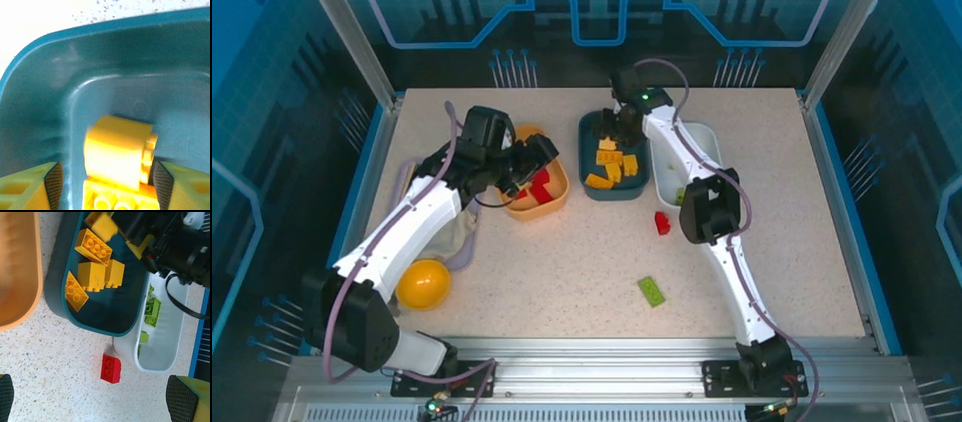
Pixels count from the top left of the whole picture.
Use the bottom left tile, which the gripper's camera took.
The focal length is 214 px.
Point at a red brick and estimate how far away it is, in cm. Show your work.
Position in the image: (111, 368)
Edge pixels: (109, 382), (112, 355)
Span in pixels = sqrt((112 - 109)^2 + (382 - 355)^2) = 27 px
Real span: about 5.1 cm
Depth = focal length * real span / span in pixels = 214 * 5.1 / 27 = 40.4 cm
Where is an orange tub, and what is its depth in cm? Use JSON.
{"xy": [29, 286], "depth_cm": 24.2}
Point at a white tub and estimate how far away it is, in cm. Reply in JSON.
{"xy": [158, 358], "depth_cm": 47.9}
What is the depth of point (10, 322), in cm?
21.7
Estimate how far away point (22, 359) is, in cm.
29.6
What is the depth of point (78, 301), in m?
0.322
